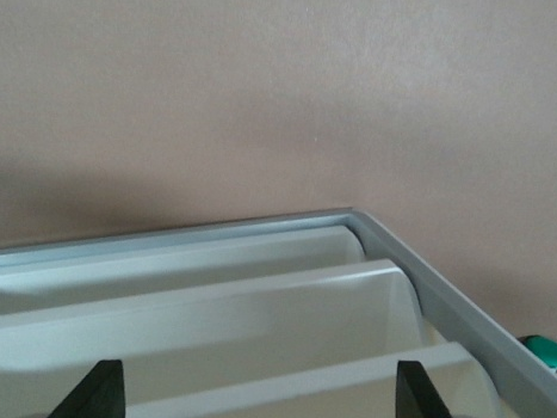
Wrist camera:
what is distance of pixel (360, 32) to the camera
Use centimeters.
About 29.0 centimeters.
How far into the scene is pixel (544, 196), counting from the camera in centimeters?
The depth is 37.4 centimeters.
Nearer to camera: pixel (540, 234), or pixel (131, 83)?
I'd say pixel (131, 83).
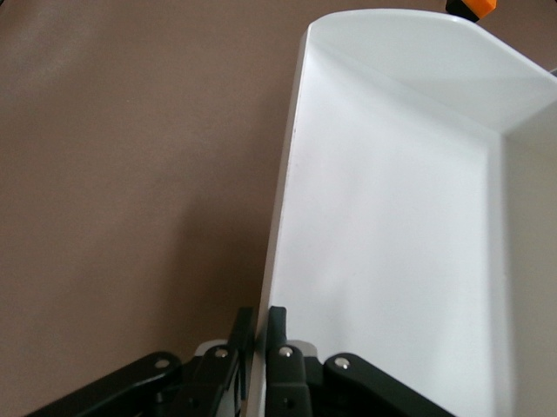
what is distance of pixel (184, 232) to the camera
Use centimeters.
About 35.5 centimeters.
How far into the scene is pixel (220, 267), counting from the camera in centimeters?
The depth is 36.6 centimeters.
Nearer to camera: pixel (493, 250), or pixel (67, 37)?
I'd say pixel (493, 250).
